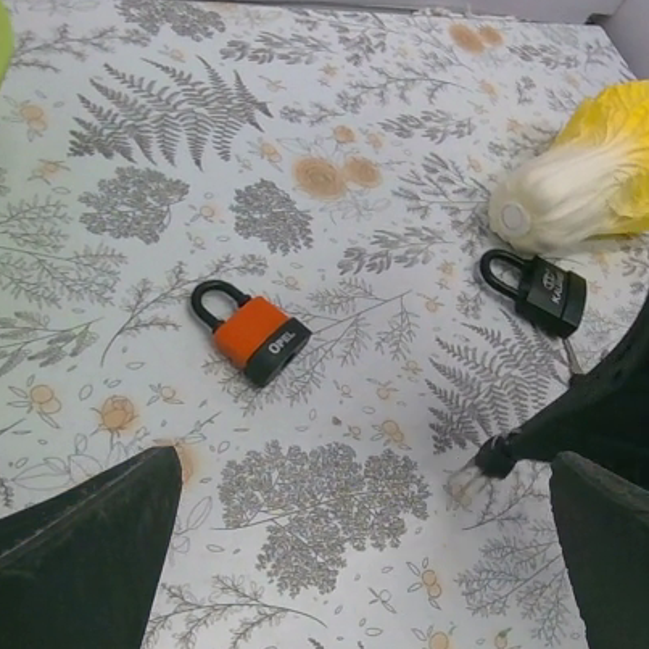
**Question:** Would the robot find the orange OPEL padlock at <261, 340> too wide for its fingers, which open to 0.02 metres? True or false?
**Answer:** True.

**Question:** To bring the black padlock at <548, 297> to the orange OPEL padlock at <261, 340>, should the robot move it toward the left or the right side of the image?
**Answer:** left

